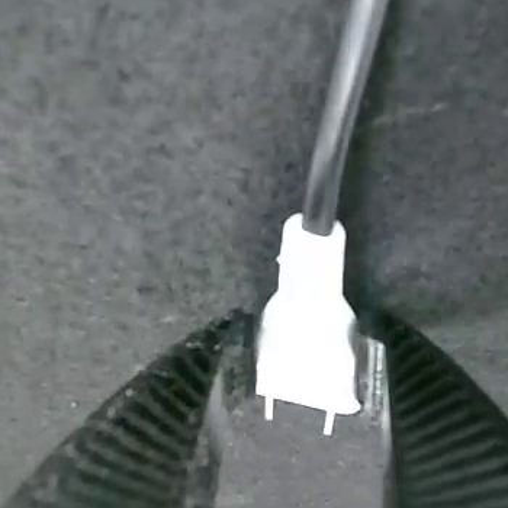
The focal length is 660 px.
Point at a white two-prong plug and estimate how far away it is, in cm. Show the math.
Pixel: (306, 324)
Edge pixels: (260, 327), (354, 321)
Apparent size = √((354 − 260)² + (327 − 321)²) = 94 px
Physical size ≈ 1.7 cm
Distance from the camera = focal length × physical size / apparent size = 660 × 1.7 / 94 = 11.9 cm
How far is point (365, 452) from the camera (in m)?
0.160
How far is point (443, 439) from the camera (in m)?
0.095
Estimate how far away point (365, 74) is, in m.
0.087
